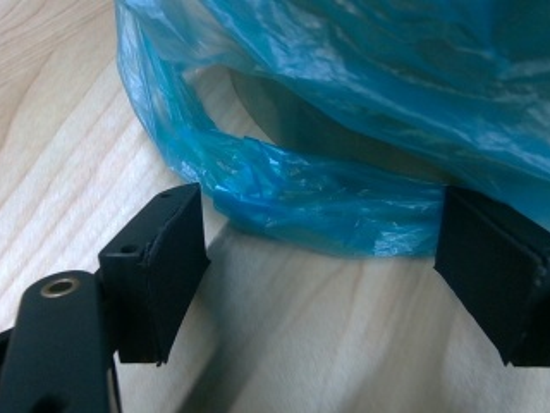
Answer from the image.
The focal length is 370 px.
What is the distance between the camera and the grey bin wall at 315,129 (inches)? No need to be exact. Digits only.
3
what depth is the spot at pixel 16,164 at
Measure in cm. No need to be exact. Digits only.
12
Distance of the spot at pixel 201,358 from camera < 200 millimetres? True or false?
True.
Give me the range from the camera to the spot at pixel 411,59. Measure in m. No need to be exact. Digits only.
0.06
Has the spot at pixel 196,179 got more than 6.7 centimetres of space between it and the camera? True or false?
True.
